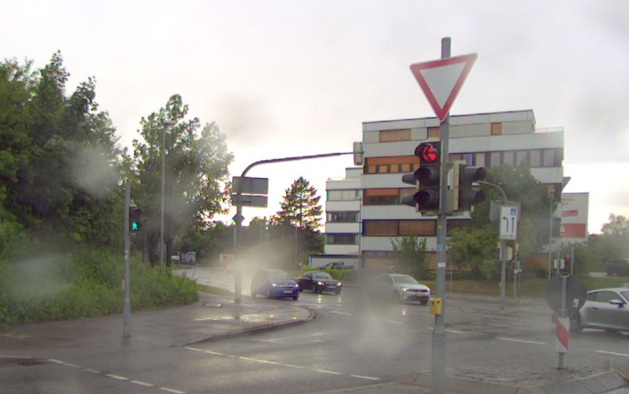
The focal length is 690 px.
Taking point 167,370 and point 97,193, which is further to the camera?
point 97,193

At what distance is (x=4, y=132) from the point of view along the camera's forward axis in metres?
20.6

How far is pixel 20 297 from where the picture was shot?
1548 centimetres

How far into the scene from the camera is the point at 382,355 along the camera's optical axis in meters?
12.3

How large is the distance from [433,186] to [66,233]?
56.3ft

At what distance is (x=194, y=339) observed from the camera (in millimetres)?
13832

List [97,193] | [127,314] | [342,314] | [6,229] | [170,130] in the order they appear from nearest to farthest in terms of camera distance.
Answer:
[127,314] < [6,229] < [342,314] < [97,193] < [170,130]

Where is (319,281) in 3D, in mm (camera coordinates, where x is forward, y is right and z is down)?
(44823, 275, 5234)

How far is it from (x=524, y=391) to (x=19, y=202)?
58.0 feet

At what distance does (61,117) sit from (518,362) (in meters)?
16.8

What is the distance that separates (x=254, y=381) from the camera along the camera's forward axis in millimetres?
9050

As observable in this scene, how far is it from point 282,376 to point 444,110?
3.92 meters

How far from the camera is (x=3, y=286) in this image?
607 inches

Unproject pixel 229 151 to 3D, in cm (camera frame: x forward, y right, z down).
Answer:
(4966, -616, -311)

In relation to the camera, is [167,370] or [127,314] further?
[127,314]

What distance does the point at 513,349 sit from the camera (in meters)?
11.1

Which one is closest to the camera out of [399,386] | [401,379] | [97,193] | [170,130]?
[399,386]

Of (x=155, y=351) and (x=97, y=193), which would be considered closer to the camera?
(x=155, y=351)

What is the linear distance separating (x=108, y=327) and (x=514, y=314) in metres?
8.29

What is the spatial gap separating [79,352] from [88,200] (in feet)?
49.7

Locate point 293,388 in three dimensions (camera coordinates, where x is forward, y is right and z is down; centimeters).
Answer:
(849, -25, 227)

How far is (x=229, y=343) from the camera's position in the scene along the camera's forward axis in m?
13.5

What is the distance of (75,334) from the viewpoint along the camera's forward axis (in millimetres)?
13224
